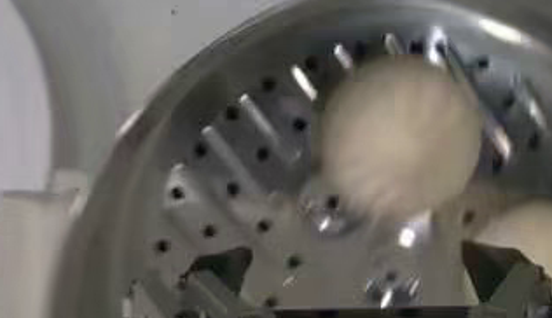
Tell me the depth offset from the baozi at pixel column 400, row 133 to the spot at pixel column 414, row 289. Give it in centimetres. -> 6.0 centimeters
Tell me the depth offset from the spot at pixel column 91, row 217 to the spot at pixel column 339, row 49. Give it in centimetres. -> 4.2 centimeters
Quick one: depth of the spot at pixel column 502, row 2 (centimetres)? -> 23.7 centimeters
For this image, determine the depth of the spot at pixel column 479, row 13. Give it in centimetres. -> 26.2 centimeters
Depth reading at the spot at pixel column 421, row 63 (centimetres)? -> 25.7 centimeters
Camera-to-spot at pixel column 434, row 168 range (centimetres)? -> 24.3 centimeters
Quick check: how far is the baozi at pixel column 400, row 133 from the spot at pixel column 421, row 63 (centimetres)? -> 4.0 centimeters
